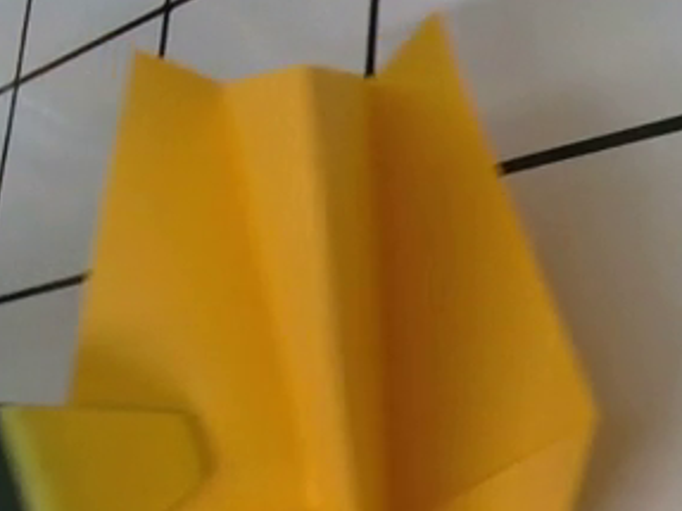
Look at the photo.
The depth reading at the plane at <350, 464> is 18.0 cm.
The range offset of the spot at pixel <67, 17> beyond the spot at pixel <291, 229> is 22.1 cm.
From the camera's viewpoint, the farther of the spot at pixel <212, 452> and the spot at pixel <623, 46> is the spot at pixel <623, 46>.
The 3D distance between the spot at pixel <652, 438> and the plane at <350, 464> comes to 6.4 cm.
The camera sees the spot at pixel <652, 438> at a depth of 18.9 cm.
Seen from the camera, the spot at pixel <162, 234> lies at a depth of 19.6 cm.
